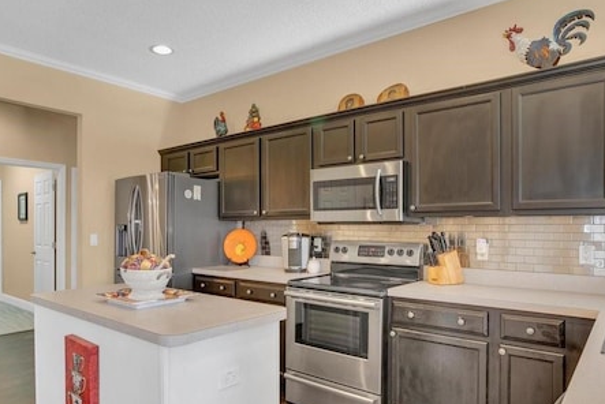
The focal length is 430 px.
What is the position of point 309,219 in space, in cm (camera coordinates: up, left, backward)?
(-15, -5, -353)

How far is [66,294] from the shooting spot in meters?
2.13

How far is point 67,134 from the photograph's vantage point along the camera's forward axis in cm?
528

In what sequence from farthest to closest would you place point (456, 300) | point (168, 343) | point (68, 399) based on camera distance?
point (456, 300) > point (68, 399) > point (168, 343)

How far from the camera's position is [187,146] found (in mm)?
4506

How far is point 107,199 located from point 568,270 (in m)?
4.02

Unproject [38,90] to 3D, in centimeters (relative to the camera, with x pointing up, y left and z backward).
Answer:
(102, 243, -385)

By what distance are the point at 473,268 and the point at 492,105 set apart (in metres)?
1.07

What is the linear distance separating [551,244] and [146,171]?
390 cm

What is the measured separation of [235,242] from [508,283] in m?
2.38

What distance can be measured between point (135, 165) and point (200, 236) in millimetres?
1287

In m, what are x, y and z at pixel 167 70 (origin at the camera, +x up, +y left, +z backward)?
(1.29, 1.35, -4.26)

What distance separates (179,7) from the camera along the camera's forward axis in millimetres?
3067

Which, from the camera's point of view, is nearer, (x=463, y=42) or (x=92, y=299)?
(x=92, y=299)

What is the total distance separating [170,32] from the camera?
11.3ft

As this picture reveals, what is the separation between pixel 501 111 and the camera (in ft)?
8.78

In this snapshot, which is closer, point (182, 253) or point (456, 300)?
point (456, 300)

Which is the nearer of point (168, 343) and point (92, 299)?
point (168, 343)

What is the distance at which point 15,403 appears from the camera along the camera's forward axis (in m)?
2.89

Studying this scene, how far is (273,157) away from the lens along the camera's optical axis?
379 centimetres

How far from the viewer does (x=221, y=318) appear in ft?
5.42

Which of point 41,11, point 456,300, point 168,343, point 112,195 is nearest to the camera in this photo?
point 168,343

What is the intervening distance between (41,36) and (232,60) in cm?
159
